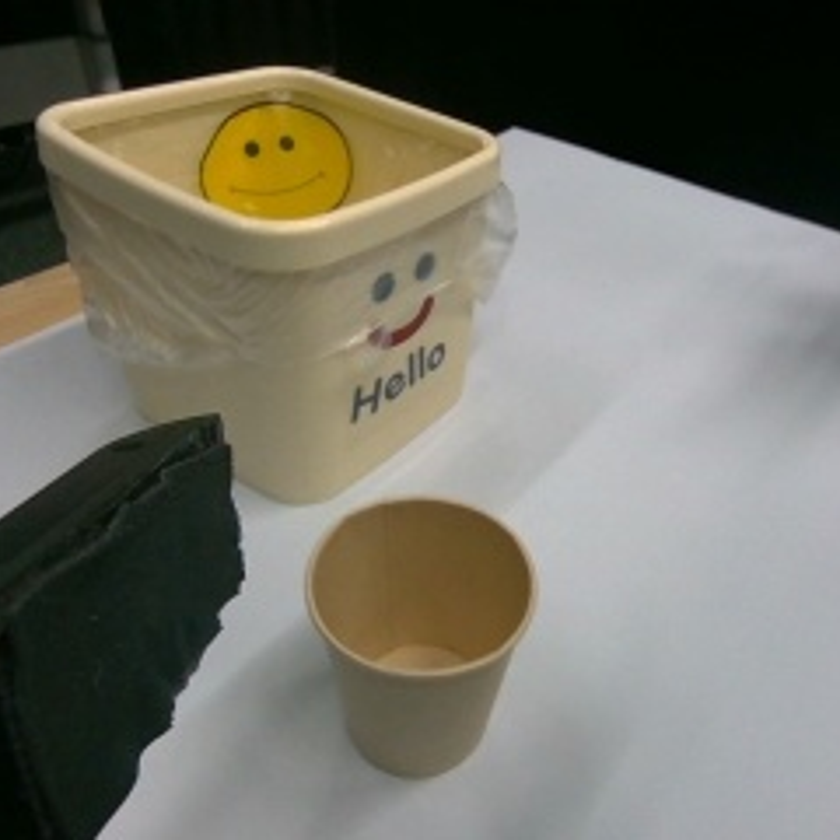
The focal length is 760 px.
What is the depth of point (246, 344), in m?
0.310
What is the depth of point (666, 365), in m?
0.500
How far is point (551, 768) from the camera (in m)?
0.284
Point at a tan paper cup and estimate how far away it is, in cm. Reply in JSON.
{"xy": [421, 579], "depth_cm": 29.1}
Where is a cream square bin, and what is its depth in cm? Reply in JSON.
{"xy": [246, 320], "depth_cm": 30.1}
